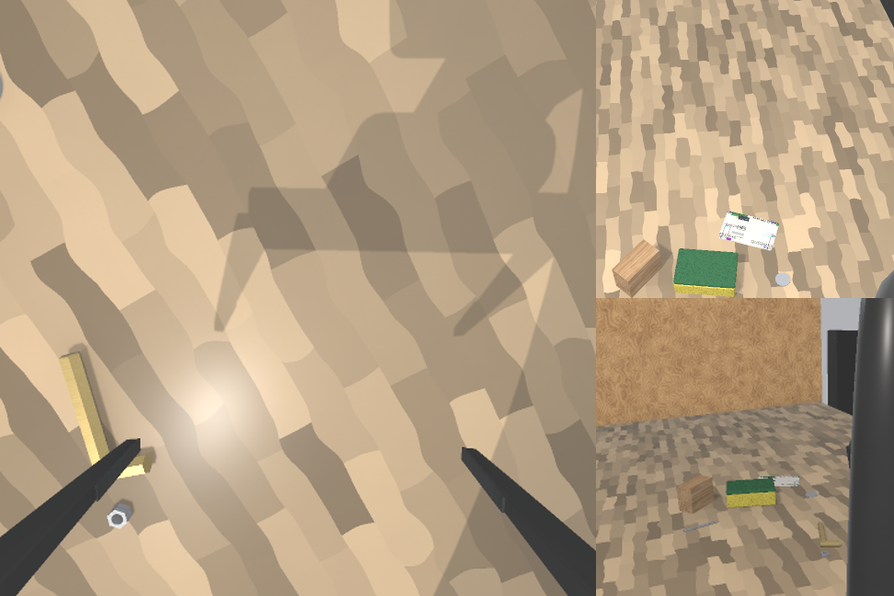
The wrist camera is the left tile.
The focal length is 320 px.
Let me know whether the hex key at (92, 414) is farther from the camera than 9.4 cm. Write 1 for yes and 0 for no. 1
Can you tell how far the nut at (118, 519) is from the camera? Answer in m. 0.170 m
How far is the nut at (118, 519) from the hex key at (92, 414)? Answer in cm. 6.2 cm
